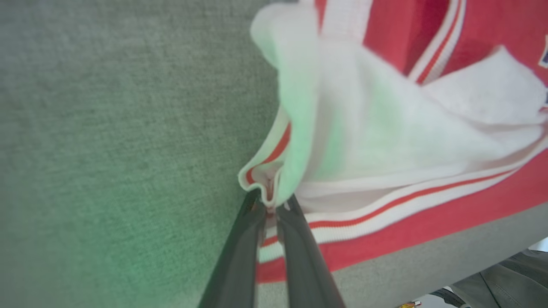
[INFO] nearest to cam (the white sleeve near (385, 128)|the point at (93, 88)): the point at (93, 88)
[INFO] the point at (47, 149) distance from viewpoint: 2.4 inches
[INFO] the point at (324, 131) camera depth: 3.1 inches
[INFO] point-to-point distance the point at (93, 88)–the white sleeve near (385, 128): 3.9 inches
[INFO] camera-to-point at (116, 187) distance: 2.7 inches
[INFO] camera-to-point at (145, 67) distance: 2.3 inches
